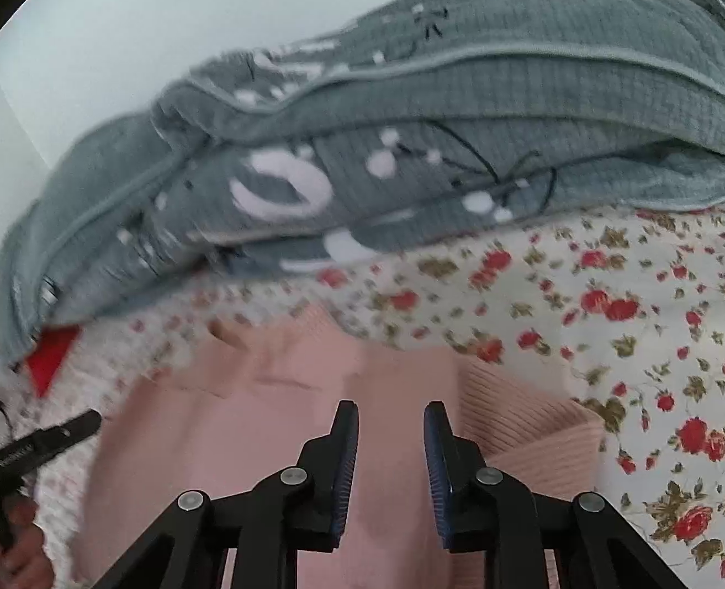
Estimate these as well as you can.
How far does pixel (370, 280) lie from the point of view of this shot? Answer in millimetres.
roughly 281 millimetres

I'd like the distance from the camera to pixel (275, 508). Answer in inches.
roughly 2.5 inches

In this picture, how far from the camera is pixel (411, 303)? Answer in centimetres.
roughly 24.5 centimetres

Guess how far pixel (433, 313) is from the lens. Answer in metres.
roughly 0.231 metres

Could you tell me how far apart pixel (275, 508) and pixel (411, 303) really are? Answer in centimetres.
roughly 19.4 centimetres

